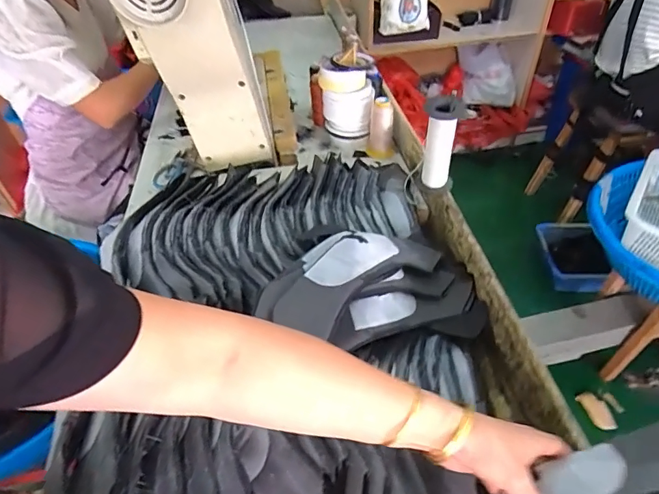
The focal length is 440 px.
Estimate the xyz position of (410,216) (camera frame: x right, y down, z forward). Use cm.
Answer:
(13.9, -5.3, 74.5)

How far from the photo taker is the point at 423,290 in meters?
0.629

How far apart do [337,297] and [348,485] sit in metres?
0.207

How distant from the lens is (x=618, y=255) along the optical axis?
3.425 feet

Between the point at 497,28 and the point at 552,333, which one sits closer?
the point at 552,333

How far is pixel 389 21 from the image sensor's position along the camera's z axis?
5.664 ft

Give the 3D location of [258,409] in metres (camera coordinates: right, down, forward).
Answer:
(-0.053, 0.122, 0.336)

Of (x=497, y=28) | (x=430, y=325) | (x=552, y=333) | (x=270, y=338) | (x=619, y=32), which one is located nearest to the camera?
(x=270, y=338)

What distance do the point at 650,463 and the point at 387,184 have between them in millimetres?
571

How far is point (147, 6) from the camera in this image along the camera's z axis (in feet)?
2.071

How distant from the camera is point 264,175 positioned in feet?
2.786

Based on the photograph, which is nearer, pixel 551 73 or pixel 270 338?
pixel 270 338

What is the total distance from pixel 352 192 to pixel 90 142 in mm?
734

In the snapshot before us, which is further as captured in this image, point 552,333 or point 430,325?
point 552,333

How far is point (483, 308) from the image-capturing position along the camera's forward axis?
60.2 cm

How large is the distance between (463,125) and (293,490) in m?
2.058

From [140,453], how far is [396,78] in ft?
6.438

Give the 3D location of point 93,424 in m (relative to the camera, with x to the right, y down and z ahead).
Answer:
(-0.251, 0.189, 0.489)

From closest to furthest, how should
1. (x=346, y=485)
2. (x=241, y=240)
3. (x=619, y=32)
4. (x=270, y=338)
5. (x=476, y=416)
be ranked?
1. (x=270, y=338)
2. (x=476, y=416)
3. (x=346, y=485)
4. (x=241, y=240)
5. (x=619, y=32)

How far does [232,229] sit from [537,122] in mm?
2040

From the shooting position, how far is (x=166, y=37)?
2.213 ft

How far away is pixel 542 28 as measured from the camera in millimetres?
1847

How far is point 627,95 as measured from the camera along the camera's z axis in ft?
4.961
